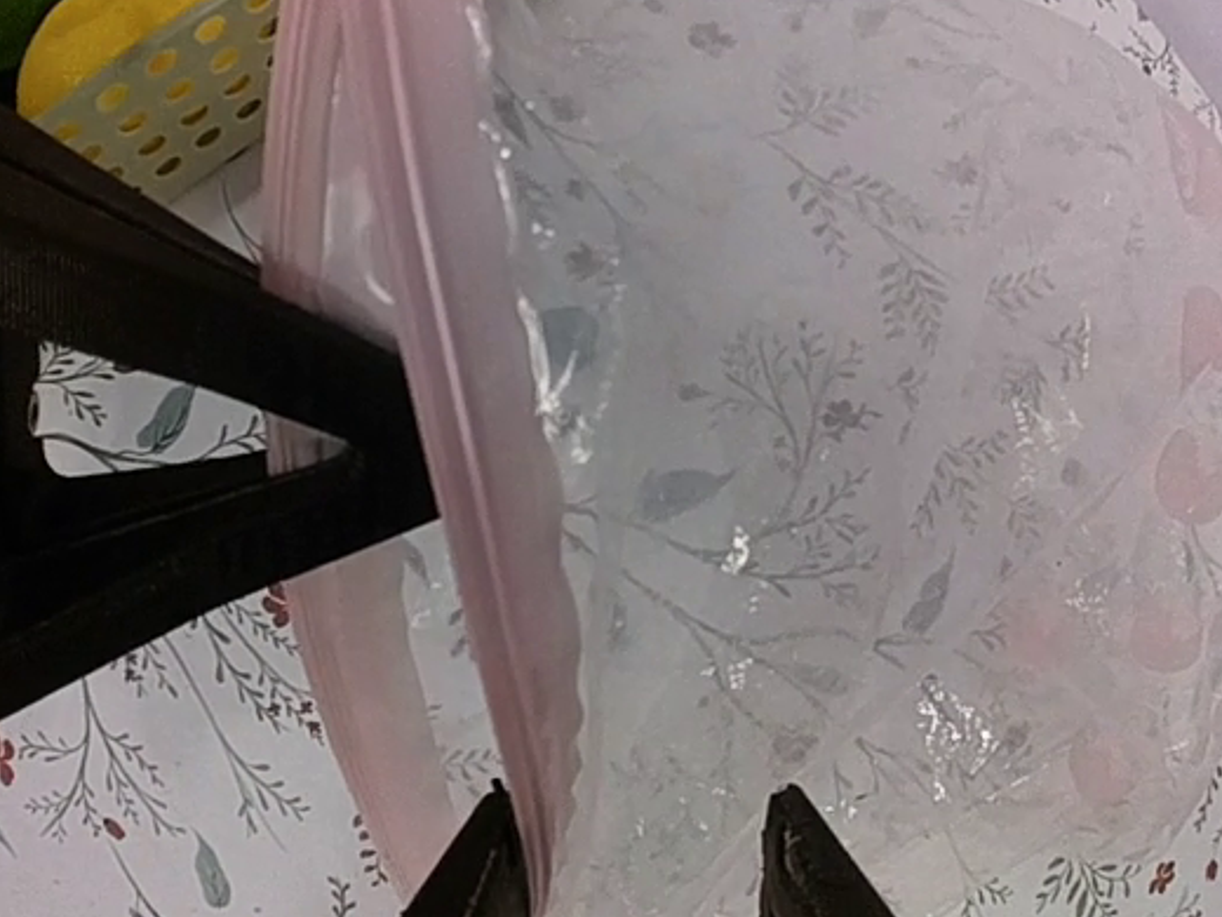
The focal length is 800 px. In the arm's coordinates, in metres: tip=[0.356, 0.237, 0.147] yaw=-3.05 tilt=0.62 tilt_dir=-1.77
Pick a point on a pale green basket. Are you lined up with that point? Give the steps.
Pale green basket: at (175, 109)
Going straight down, the gripper lands at: (546, 660)
Error right in the picture ~ -0.107 m
Error up in the picture ~ 0.149 m
Picture right, in the arm's axes = (cos(yaw), sin(yaw)) = (cos(-3.05), sin(-3.05)) = (-0.996, -0.091)
Picture up, in the arm's axes = (-sin(yaw), cos(yaw)) = (0.091, -0.996)
Move = error right * picture right + error up * picture up = -0.107 * (-0.996, -0.091) + 0.149 * (0.091, -0.996) = (0.120, -0.139) m
New position = tip + move = (0.356, 0.237) + (0.120, -0.139) = (0.476, 0.098) m
Length of the move = sqrt(0.120**2 + (-0.139)**2) = 0.184 m
Lined up (within 0.02 m)? 0.184 >= 0.02, so no
